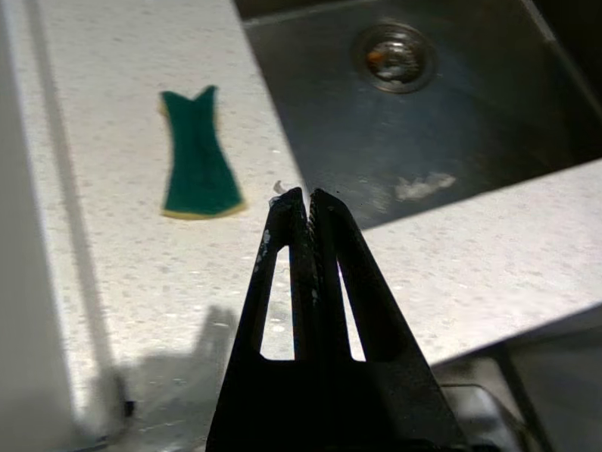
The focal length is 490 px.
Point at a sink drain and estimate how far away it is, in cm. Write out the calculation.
Location: (394, 54)
Edge pixels: (353, 58), (435, 58)
Size in pixels = 435 − 353 = 82 px
Actual size ≈ 11.8 cm
Depth = focal length × actual size / size in pixels = 490 × 11.8 / 82 = 70.5 cm
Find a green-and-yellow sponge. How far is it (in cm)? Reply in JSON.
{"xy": [205, 197], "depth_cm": 33.0}
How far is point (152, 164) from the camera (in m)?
0.347
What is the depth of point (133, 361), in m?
0.302
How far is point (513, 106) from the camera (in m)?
0.671
